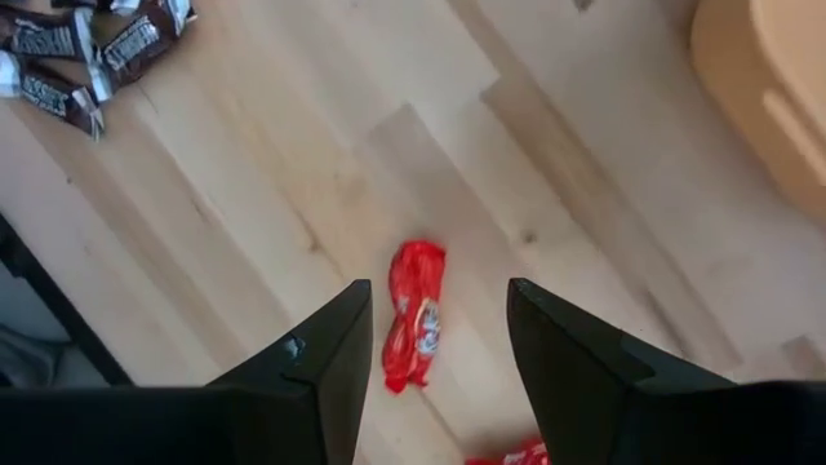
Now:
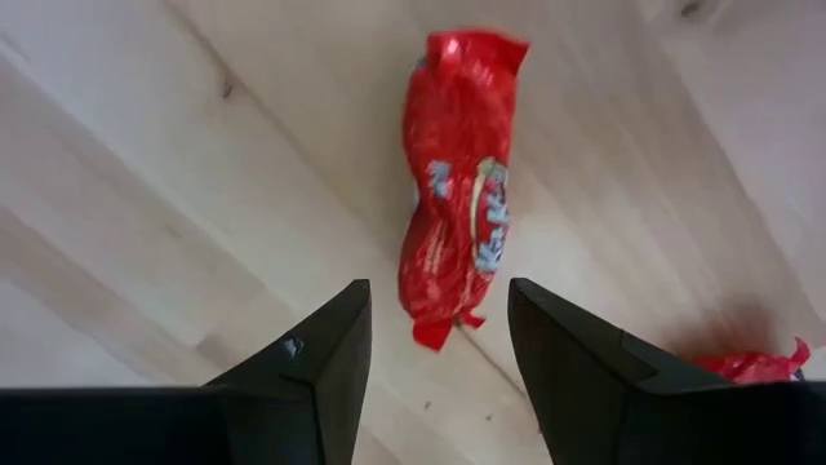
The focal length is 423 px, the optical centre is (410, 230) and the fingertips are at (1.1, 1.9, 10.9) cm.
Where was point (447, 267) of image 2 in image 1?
[404, 349]
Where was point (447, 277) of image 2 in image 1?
[404, 354]
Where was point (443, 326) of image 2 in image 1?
[401, 381]
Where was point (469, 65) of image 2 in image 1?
[417, 256]
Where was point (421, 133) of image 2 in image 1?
[396, 283]
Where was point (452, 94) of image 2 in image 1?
[410, 268]
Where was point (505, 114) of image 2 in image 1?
[435, 279]
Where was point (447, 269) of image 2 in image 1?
[404, 350]
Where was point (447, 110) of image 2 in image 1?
[408, 274]
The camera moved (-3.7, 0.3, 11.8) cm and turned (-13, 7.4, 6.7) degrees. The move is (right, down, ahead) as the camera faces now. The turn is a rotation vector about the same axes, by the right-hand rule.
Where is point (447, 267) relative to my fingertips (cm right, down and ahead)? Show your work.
Match in image 1: (404, 349)
Lens distortion: small
With the camera's turn undone = (404, 349) rotated by (13, -7.4, -6.7) degrees = (358, 254)
Shift in x = 358 − 447 = -89 px
Pixels from centre = 358 − 410 = -52 px
Depth = (focal length × move right − pixels from centre × move ahead) / shift = (423 × (-3.7) − (-52) × 11.8) / (-89) = (-1565.1 − (-613.6)) / (-89) = -951.5 / (-89) = 10.7 cm
Right of the camera = (x − centre x) × depth / focal length = (447 − 410) × 10.7 / 423 = 0.9 cm
Down from the camera = (y − centre y) × depth / focal length = (267 − 230) × 10.7 / 423 = 0.9 cm
Offset = (right, down, depth) − fingertips = (0.9, 0.9, 10.7) − (1.1, 1.9, 10.9) = (-0.2, -1.0, -0.2) cm
Between the fingers? yes
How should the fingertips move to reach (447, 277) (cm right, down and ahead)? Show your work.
Match in image 1: (404, 354)
Lens distortion: small
With the camera's turn undone = (404, 354) rotated by (13, -7.4, -6.7) degrees = (359, 258)
Shift in x = 359 − 447 = -88 px
Pixels from centre = 359 − 410 = -51 px
Depth = (focal length × move right − pixels from centre × move ahead) / shift = (423 × (-3.7) − (-51) × 11.8) / (-88) = (-1565.1 − (-601.8)) / (-88) = -963.3 / (-88) = 10.9 cm
Right of the camera = (x − centre x) × depth / focal length = (447 − 410) × 10.9 / 423 = 1.0 cm
Down from the camera = (y − centre y) × depth / focal length = (277 − 230) × 10.9 / 423 = 1.2 cm
Offset = (right, down, depth) − fingertips = (1.0, 1.2, 10.9) − (1.1, 1.9, 10.9) = (-0.1, -0.7, 0.0) cm
Between the fingers? yes
